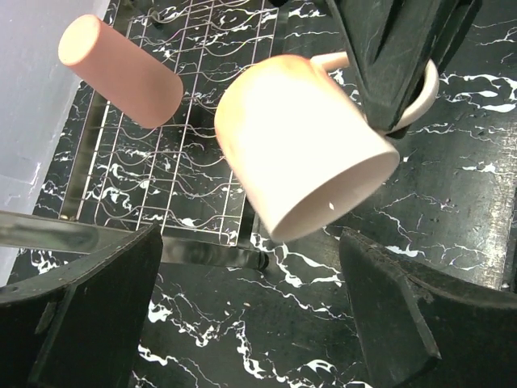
<question>If the tan cup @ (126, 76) were shoved to the right across the picture, would it head toward the edge or the middle?
Options: the edge | the middle</question>
<answer>the middle</answer>
<question>Which side should I shove the tan cup from, right or left, so it slides out of the frame across the closer side edge?
Options: left | right</question>
<answer>right</answer>
<question>Suppose a depth sensor's output is colored so far things are bright and near things are dark. Which of the tan cup or the mug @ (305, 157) shows up brighter?
Options: the mug | the tan cup</question>
<answer>the tan cup</answer>
